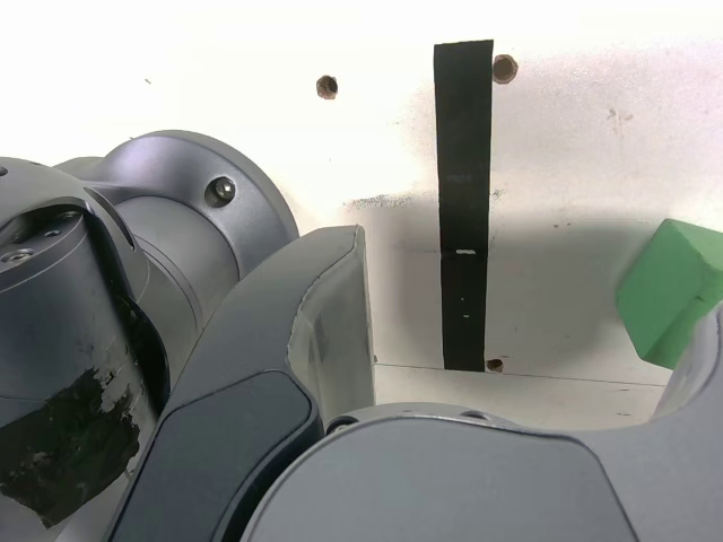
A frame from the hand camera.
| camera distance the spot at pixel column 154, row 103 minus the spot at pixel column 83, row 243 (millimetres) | 73 |
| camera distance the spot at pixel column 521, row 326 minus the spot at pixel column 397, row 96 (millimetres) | 40 |
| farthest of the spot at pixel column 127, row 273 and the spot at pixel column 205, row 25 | spot at pixel column 205, row 25 |
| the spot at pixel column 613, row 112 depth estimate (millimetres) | 151 |
